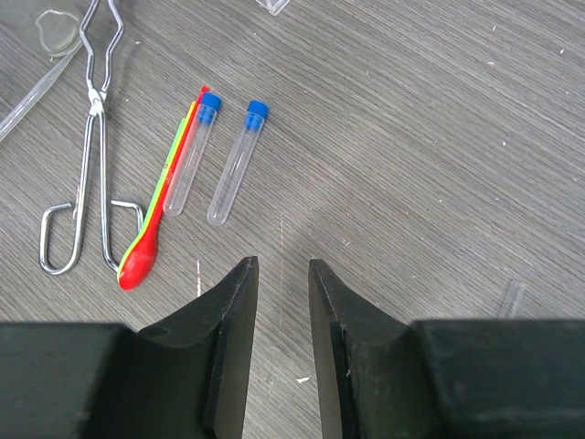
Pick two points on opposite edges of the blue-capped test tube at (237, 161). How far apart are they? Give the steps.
True span ~ 8.4 cm
Endpoints: (213, 224), (261, 102)
Span in pixels = sqrt((261 - 213)**2 + (224 - 102)**2) = 131 px
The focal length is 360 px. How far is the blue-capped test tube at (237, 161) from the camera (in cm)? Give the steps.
Distance = focal length * true span / span in pixels = 360 * 8.4 / 131 = 23.1 cm
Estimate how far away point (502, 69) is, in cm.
22.6
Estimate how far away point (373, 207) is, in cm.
22.2
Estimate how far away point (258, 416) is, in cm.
21.1
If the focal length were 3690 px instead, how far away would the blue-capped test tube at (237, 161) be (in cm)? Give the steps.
Distance = focal length * true span / span in pixels = 3690 * 8.4 / 131 = 236.6 cm
